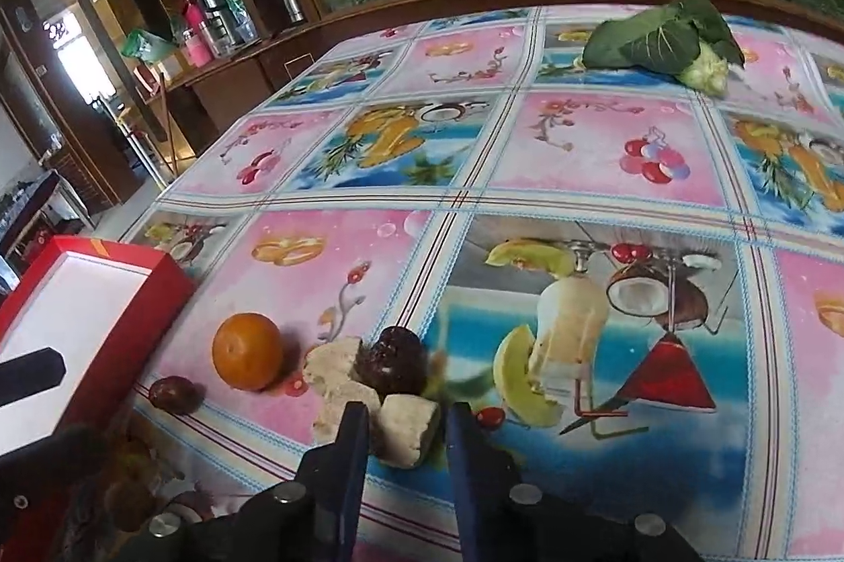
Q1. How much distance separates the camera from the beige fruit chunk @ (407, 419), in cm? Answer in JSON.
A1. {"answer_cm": 12.2}

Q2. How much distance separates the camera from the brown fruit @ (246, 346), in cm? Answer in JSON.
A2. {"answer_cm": 15.3}

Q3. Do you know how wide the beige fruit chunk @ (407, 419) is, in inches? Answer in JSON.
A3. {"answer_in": 0.7}

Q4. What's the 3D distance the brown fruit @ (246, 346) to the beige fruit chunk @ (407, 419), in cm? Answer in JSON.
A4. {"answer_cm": 7.2}

